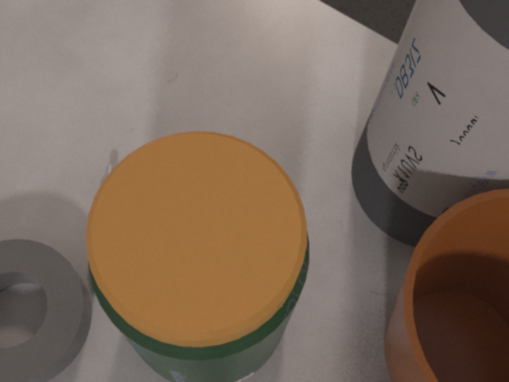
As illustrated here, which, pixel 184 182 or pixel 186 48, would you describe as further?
pixel 186 48

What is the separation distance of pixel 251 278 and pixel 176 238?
2.5 centimetres

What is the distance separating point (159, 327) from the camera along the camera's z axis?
0.591ft

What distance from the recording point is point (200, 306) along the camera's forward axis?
0.183 meters

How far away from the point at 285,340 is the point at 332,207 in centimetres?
6.8

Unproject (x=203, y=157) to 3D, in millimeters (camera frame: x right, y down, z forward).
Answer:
(-16, -10, 200)

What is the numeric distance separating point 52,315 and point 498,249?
0.185m

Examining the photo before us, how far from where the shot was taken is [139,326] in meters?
0.182

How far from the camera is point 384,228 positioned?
0.308 m

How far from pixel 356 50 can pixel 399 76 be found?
124mm

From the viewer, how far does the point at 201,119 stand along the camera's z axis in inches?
13.07

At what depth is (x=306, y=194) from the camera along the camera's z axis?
31.8 cm

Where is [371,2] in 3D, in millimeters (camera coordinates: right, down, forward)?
(241, -386, 1337)

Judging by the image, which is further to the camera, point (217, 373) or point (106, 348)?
point (106, 348)

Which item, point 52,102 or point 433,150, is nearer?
point 433,150

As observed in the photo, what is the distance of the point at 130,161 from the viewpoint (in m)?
0.199

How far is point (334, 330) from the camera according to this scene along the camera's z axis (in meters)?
0.293
